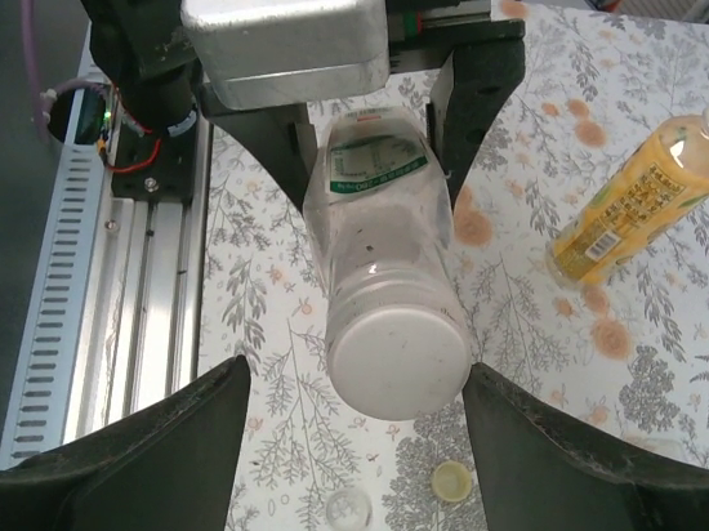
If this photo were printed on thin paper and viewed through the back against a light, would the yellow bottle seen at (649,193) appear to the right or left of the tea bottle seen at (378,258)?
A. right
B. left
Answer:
B
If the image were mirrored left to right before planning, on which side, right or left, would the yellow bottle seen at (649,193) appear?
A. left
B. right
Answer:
A
